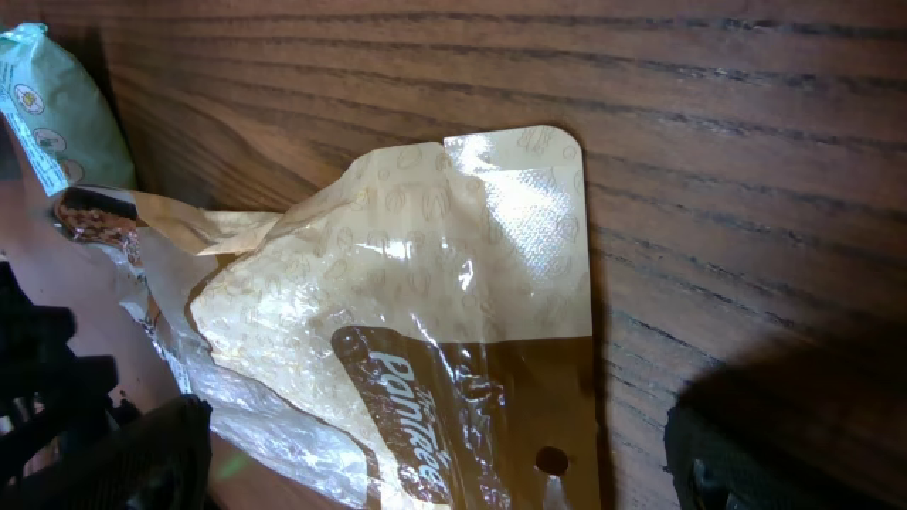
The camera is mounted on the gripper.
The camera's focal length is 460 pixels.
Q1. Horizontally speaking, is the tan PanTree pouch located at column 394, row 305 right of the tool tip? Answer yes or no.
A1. No.

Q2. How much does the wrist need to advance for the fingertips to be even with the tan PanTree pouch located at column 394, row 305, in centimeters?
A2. Approx. 2.3 cm.

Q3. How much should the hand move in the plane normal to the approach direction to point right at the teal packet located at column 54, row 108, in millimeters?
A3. Go 175 mm left and 46 mm up.

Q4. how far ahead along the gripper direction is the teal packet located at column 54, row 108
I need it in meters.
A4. 0.136 m forward.

